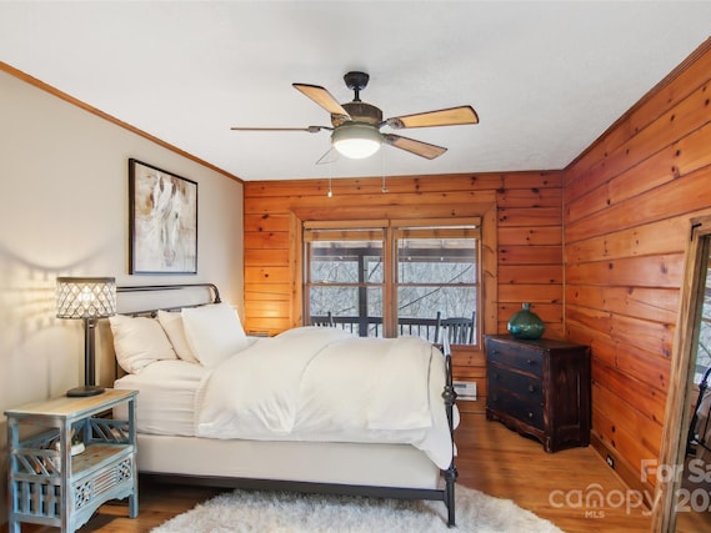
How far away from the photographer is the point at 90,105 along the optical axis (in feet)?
9.20

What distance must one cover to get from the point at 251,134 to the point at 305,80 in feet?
3.61

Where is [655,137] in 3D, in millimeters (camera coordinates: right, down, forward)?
(1804, -774, 2481)

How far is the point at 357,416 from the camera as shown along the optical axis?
2.43m

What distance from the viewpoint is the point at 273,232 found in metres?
5.09

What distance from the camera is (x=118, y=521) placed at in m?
2.50

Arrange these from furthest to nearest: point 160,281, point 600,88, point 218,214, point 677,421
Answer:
1. point 218,214
2. point 160,281
3. point 600,88
4. point 677,421

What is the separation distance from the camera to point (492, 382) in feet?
13.5

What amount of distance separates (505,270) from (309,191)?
239 centimetres

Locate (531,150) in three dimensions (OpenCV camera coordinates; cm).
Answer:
(158, -104, 373)

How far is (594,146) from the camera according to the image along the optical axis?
3513mm

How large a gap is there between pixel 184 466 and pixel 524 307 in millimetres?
3154

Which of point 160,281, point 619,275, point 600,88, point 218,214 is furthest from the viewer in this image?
point 218,214

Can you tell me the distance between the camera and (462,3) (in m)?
1.69

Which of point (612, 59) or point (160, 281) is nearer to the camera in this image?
point (612, 59)

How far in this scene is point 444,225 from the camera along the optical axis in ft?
15.4

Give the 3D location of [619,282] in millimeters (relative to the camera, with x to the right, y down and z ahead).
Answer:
(1903, 117, 2986)

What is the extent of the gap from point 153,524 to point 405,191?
3693mm

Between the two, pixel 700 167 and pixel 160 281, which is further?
pixel 160 281

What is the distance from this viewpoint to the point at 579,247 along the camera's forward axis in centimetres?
390

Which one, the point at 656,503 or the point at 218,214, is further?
the point at 218,214

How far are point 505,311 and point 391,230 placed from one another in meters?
1.54

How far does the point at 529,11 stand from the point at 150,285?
10.5ft
